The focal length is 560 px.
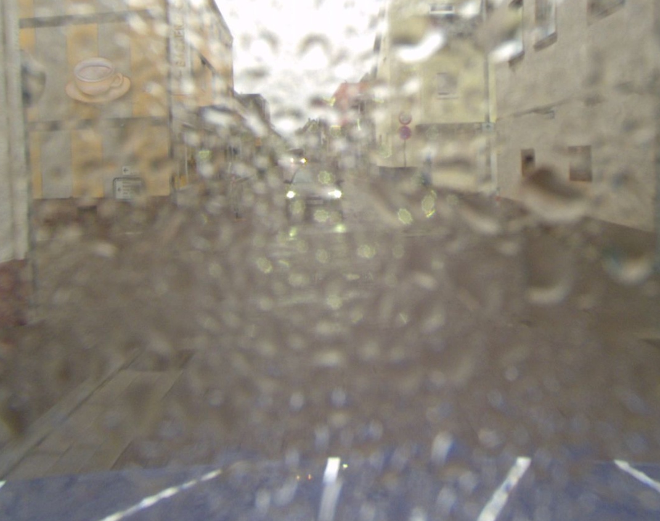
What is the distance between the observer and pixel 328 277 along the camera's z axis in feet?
28.5

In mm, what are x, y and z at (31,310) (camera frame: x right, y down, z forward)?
(-3204, 501, 6202)

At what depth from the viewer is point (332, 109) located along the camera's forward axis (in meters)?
66.6

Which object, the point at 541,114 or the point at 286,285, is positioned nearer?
the point at 286,285

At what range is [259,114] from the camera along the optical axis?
6283 cm

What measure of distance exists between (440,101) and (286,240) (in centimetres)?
1827

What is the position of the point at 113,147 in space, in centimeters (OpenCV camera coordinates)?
(-681, -358, 1737)

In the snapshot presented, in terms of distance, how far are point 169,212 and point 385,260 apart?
988cm

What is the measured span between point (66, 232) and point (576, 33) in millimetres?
15901

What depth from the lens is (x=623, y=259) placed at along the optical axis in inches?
312

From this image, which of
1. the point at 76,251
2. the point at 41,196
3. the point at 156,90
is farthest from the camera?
the point at 41,196

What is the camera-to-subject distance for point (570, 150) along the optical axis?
937 cm

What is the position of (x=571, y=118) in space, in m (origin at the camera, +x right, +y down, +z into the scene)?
(4.04, -2.37, 9.07)

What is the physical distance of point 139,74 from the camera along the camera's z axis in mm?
16809

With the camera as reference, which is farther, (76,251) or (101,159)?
(101,159)

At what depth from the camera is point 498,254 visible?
9.78 m

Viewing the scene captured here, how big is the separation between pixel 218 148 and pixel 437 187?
1220 centimetres

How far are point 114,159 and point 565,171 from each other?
1334cm

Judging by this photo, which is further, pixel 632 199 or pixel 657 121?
pixel 632 199

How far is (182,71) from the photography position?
56.1ft

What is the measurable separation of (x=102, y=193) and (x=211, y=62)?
1117 centimetres

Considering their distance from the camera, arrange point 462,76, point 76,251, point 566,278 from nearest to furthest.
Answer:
point 566,278
point 76,251
point 462,76

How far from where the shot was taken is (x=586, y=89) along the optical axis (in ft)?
27.9
